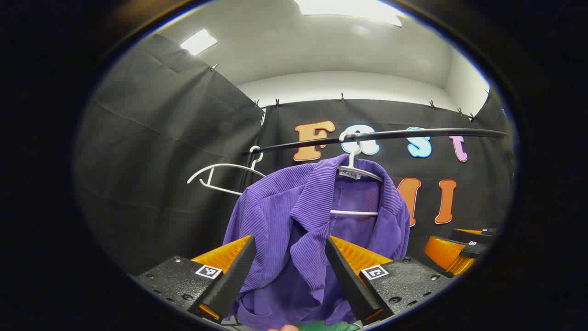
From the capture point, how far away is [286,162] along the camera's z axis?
3.084ft

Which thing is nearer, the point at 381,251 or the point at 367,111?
the point at 381,251

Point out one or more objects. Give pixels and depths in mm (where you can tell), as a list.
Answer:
- purple ribbed jacket [294,216]: 232 mm
- black rail [413,134]: 213 mm
- empty white hanger [220,177]

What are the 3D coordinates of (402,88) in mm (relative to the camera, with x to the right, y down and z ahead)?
(1535, -1280, 1357)

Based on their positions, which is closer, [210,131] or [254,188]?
[254,188]

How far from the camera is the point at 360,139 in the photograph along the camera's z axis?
284mm

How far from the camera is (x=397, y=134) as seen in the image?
0.771ft

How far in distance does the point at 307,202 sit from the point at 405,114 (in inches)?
40.41

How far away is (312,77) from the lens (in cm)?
200.4

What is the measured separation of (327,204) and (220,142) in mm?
777

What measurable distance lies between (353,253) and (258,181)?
7.65 inches

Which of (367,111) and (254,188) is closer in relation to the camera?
(254,188)

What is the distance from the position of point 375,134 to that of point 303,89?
2.124 m

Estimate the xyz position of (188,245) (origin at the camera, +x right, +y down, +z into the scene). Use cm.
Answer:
(-51.1, 42.6, 47.2)

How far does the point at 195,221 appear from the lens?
1.840ft

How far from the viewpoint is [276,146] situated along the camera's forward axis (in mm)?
424

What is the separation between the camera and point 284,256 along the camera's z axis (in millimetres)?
218

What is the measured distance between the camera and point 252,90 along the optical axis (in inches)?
87.96
